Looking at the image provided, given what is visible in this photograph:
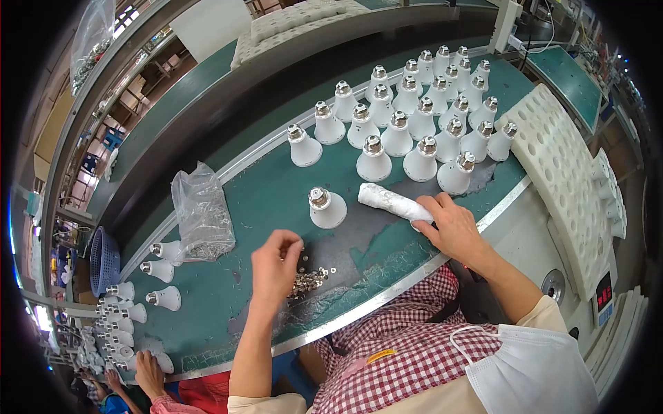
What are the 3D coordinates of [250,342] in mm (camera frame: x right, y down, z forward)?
(-119, 181, 233)

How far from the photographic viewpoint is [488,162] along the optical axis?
346mm

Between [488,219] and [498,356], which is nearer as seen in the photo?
[498,356]

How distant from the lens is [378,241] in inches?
13.54

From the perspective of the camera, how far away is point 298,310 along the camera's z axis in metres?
0.334

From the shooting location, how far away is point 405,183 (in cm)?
36.3

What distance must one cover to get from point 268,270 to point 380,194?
20.2 cm

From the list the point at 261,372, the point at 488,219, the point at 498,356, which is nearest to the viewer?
the point at 498,356

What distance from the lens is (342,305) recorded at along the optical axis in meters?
0.325

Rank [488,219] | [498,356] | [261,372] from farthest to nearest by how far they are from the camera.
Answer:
[488,219] → [261,372] → [498,356]

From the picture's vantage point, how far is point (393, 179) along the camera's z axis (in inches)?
14.56

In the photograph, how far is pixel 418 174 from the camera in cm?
35.1

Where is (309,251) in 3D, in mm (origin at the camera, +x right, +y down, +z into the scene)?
(-48, 69, 361)

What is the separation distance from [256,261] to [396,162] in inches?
11.56

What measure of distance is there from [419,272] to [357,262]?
0.344 feet

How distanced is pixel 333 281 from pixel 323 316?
64 millimetres

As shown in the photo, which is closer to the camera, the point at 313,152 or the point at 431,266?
the point at 431,266

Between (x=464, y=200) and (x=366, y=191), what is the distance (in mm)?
186

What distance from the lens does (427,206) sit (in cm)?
29.7

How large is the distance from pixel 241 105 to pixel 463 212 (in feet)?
2.056

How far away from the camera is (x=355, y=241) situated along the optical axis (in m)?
0.350

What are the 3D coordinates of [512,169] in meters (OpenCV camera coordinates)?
(0.372, -0.090, 0.328)

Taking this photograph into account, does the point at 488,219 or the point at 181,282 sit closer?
the point at 488,219
